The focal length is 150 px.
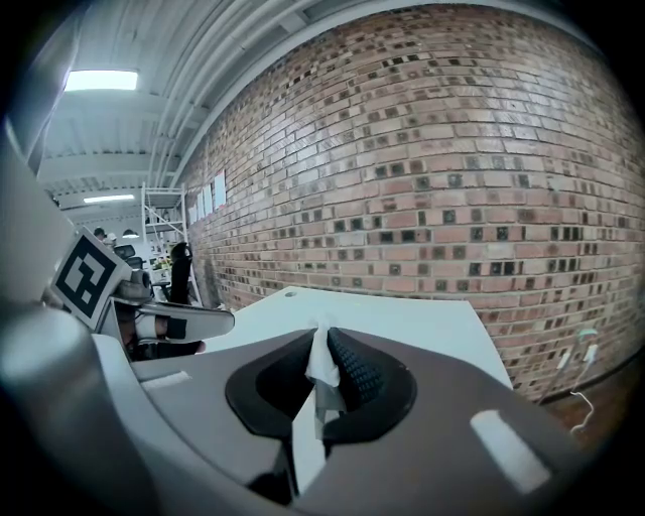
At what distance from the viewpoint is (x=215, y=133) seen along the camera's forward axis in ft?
3.515

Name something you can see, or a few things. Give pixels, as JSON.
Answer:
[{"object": "white tissue", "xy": [320, 360]}]

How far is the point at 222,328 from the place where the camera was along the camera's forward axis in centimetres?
13.8

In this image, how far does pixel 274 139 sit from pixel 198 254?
173.0cm

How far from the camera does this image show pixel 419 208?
45.4 cm

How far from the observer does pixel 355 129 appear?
19.75 inches

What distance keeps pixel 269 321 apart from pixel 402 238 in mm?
535

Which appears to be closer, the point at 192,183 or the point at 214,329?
the point at 214,329

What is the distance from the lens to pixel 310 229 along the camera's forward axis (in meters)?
0.687

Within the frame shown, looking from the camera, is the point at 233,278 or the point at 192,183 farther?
the point at 192,183

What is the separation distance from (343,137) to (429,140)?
0.334 m

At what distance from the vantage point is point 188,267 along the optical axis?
48.18 inches

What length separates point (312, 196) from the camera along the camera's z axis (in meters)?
0.651

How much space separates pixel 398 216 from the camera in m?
0.495

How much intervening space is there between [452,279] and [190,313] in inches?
25.68

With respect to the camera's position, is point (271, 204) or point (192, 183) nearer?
point (271, 204)

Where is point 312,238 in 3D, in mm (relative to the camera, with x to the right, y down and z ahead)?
(-56, -75, 688)

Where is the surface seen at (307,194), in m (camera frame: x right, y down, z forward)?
(-0.078, -0.277, 0.662)
